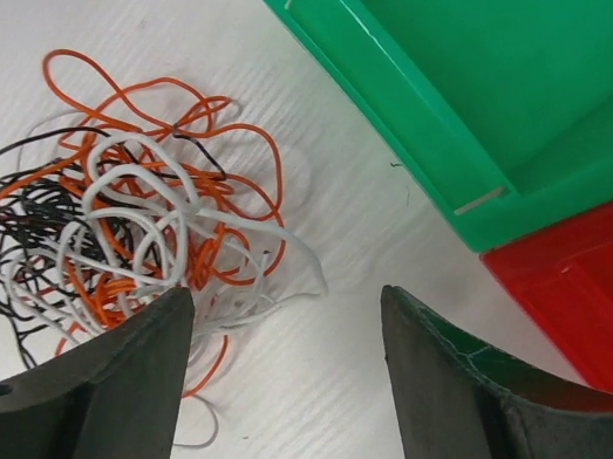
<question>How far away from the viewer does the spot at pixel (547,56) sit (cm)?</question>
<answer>Roughly 19.0 cm from the viewpoint.</answer>
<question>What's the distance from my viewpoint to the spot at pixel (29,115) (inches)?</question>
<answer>Its depth is about 8.9 in.</answer>
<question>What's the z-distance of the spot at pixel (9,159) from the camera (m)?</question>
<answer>I'd estimate 0.230 m.</answer>
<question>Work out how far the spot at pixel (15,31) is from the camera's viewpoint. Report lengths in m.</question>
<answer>It's 0.223 m away.</answer>
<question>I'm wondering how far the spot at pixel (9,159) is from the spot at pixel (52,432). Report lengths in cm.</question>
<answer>About 20.8 cm, straight-line.</answer>
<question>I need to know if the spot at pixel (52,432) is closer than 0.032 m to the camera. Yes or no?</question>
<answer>No.</answer>
